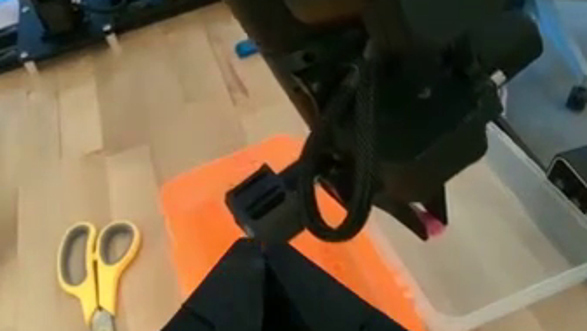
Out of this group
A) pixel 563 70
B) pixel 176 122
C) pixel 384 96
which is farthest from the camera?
pixel 563 70

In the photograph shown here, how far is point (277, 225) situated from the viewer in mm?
295

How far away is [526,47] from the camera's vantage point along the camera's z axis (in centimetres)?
30.6

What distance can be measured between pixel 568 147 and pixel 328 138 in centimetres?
142.2

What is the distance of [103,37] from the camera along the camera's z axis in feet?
2.187

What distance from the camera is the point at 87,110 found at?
60.3 centimetres

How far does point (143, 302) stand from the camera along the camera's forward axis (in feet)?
1.451

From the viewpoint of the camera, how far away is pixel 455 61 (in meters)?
0.254

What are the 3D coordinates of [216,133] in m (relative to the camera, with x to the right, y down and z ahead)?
(-0.078, -0.032, 0.556)

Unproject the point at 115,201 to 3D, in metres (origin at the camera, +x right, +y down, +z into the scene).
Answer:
(-0.168, 0.034, 0.514)

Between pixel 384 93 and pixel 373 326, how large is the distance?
0.190 meters

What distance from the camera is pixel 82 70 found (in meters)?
0.649

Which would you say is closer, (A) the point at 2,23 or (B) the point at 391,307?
(B) the point at 391,307

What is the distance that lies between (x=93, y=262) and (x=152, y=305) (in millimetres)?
72

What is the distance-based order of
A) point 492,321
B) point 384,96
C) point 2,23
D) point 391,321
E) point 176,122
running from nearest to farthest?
1. point 391,321
2. point 384,96
3. point 492,321
4. point 176,122
5. point 2,23

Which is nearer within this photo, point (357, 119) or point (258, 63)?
point (357, 119)

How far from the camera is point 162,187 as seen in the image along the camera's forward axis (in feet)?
1.699

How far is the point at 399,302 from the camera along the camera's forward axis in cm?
42.2

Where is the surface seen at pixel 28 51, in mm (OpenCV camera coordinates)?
(-324, -140, 653)

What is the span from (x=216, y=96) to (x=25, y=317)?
0.287 m

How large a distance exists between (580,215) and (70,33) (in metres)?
0.565

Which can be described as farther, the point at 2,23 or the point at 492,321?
the point at 2,23

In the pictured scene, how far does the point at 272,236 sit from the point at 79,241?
0.267m
